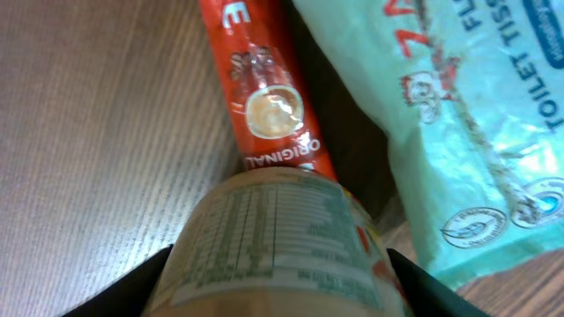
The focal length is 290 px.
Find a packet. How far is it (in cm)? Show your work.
Location: (270, 111)
Endpoints: (228, 102), (301, 78)
Size in the image = √((301 - 228)² + (102 - 78)²) = 77 px
Physical size ≈ 2.4 cm
Distance = focal length · physical size / size in the image = 290 · 2.4 / 77 = 9.0 cm
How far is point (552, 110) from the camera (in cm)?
6.4
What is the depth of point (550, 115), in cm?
6.4
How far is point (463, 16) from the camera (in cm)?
6.2
